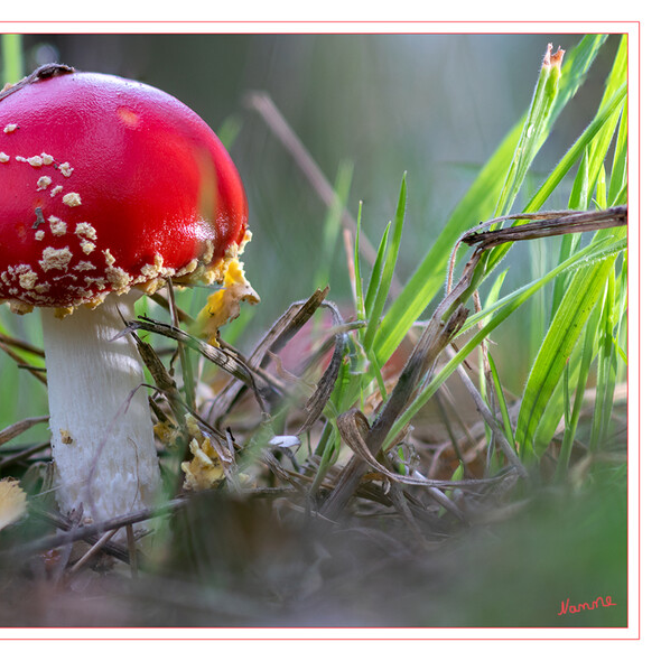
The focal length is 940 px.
Prompt: Guess how far the white mushroom stem at (100, 412) is from the lens. Use millimetres. A rough figure will do.
Response: about 220 millimeters

Prompt: Find the distance between the green grass blade at (475, 210) and the camera. Use millimetres. A rough figure will do.
Response: about 204 millimeters

Prompt: Estimate the distance from the camera to the fly agaric mushroom at (80, 250). Use millimetres. A rough figure will do.
Response: about 189 millimeters

